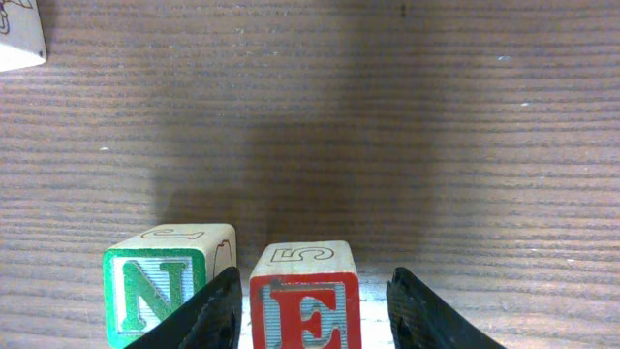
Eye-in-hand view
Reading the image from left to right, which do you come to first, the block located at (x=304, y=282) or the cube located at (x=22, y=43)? The cube
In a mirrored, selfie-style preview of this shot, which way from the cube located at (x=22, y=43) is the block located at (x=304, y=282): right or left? Left
